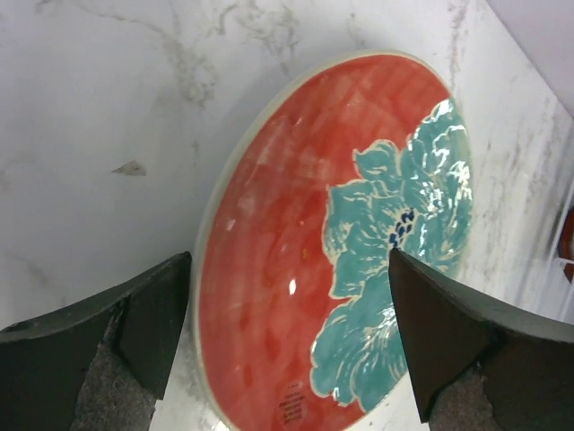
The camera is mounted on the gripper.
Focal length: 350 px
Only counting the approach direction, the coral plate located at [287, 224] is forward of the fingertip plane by 2.3 centimetres.
